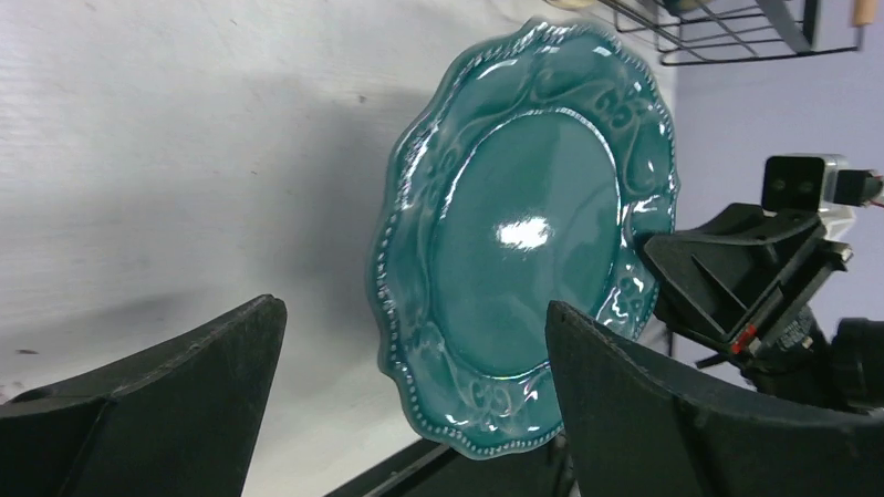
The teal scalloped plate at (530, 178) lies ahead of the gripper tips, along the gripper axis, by 8.5 cm.
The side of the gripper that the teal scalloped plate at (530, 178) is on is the right.
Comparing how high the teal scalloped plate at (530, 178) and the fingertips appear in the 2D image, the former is higher.
